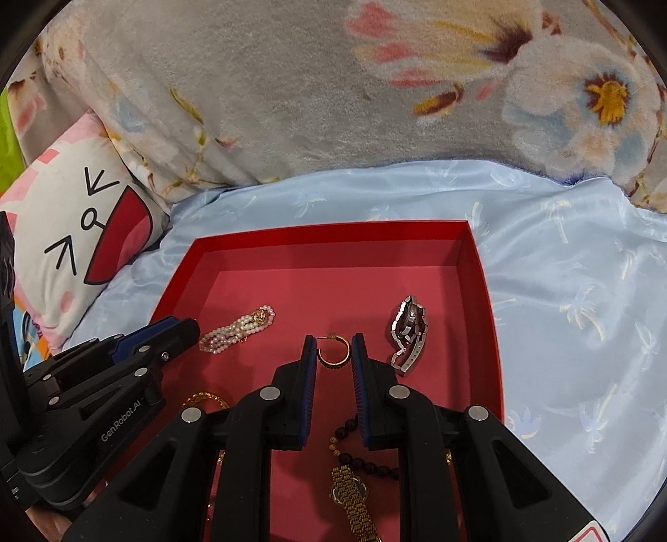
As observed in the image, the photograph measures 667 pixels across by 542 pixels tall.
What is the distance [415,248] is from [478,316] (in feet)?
0.247

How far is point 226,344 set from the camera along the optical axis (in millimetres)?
193

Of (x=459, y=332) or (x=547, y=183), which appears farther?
(x=547, y=183)

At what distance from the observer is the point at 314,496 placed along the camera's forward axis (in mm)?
117

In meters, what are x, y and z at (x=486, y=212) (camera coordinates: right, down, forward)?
(0.133, -0.060, 0.195)

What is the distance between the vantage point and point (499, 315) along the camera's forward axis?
0.164 meters

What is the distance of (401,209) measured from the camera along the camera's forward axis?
0.231 m

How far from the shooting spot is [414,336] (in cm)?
16.1

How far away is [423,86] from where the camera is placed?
0.589ft

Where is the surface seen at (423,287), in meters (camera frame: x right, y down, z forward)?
(0.069, 0.006, 0.193)

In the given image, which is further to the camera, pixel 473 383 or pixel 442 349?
pixel 442 349

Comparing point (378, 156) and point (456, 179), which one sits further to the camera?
point (378, 156)

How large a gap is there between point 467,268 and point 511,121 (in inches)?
6.75

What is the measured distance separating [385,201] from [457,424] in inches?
8.68

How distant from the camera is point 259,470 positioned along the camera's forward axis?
46mm

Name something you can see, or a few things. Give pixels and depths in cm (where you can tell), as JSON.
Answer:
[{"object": "floral grey blanket", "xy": [292, 84], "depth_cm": 20.5}, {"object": "light blue sheet", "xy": [583, 334]}, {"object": "cartoon pillow", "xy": [74, 234]}, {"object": "red box", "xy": [480, 284], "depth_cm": 13.7}, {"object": "pearl bracelet", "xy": [237, 329]}, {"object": "gold watch", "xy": [354, 500], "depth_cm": 10.7}]

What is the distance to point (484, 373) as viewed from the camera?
118mm

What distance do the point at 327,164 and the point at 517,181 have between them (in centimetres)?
22.4
